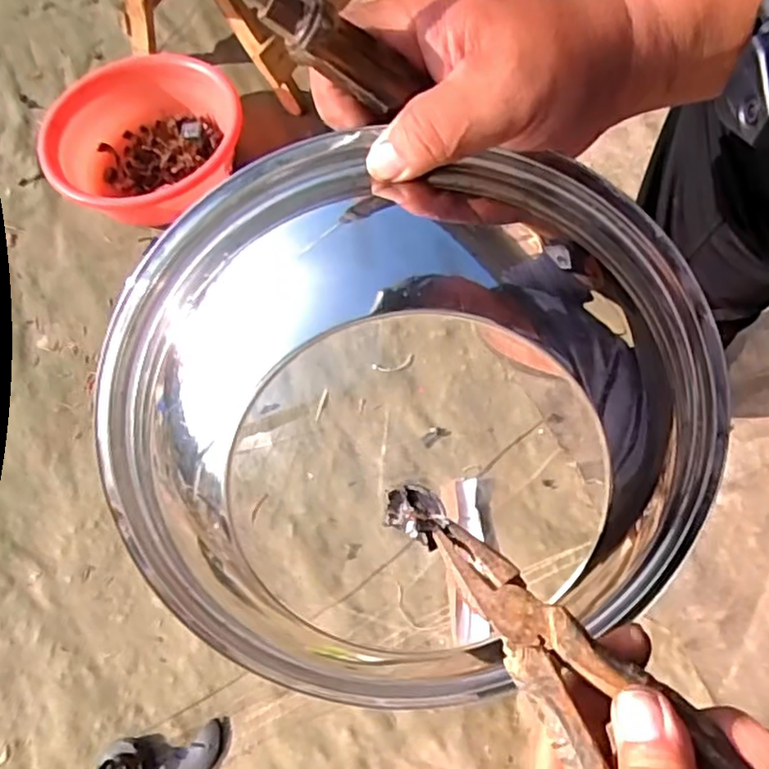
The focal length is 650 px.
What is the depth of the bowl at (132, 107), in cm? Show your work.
Opposite edges: (36, 139), (239, 139)
Real span ≈ 27.3 cm
Span in the image = 239 - 36 = 203 px
Distance = focal length × real span / span in the image = 650 × 27.3 / 203 = 87.4 cm
